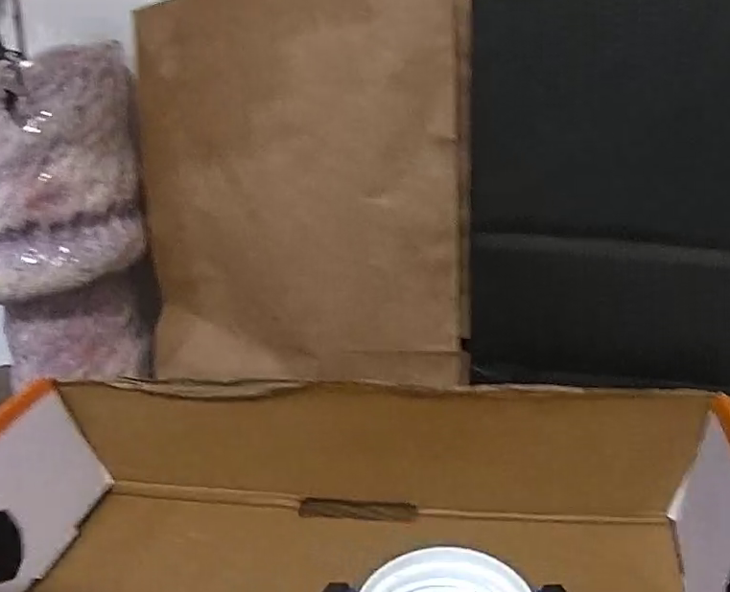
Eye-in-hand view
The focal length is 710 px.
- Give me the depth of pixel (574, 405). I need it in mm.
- Around 285 millimetres.
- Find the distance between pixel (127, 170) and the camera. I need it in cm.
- About 42.6 centimetres from the camera.
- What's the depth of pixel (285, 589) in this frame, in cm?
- 27.9 centimetres from the camera.
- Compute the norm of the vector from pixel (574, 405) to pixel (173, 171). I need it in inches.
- Close to 10.8 inches.
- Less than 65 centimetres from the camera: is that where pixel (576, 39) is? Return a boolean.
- true
